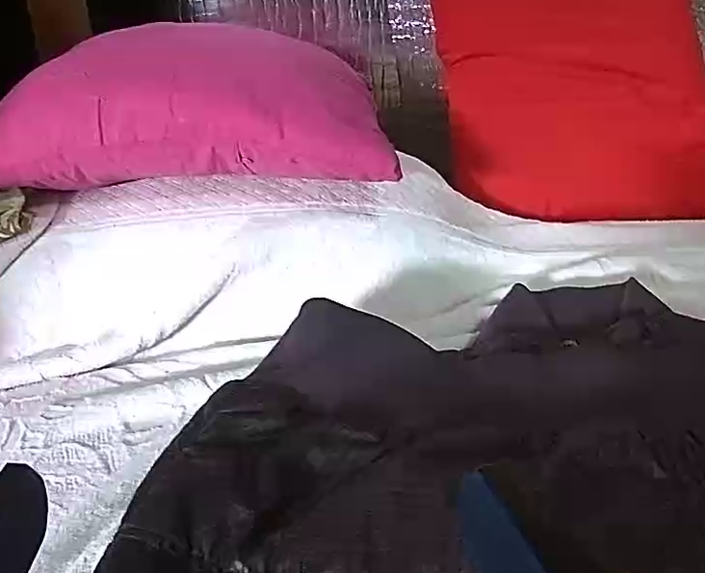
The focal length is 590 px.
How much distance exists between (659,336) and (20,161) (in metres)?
0.532

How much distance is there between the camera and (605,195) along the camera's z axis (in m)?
0.650

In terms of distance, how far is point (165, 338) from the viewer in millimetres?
472

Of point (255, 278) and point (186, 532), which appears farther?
point (255, 278)

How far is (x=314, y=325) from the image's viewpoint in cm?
35.2

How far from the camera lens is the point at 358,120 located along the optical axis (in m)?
0.463

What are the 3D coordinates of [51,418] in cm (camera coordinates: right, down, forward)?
(-21.6, 9.6, 38.2)

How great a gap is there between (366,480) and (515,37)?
0.666 m

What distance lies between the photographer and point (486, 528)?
102 mm

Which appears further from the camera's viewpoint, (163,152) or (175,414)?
(163,152)

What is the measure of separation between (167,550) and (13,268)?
0.381 m

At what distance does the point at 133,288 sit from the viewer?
47.7cm

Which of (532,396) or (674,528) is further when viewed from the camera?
(532,396)

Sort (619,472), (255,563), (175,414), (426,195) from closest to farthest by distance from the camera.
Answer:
(255,563) < (619,472) < (175,414) < (426,195)

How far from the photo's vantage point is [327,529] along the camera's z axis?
0.239 metres

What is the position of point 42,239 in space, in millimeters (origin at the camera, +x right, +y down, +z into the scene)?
(-284, -46, 493)

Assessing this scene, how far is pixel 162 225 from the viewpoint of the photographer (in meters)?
0.491

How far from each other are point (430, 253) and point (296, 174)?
5.04 inches

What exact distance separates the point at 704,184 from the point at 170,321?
0.655 metres

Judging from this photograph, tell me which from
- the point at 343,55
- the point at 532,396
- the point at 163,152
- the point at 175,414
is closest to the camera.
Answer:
the point at 532,396

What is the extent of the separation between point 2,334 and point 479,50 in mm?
667

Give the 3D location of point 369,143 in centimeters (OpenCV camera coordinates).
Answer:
(1.5, -10.9, 44.9)

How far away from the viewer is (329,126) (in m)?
0.446
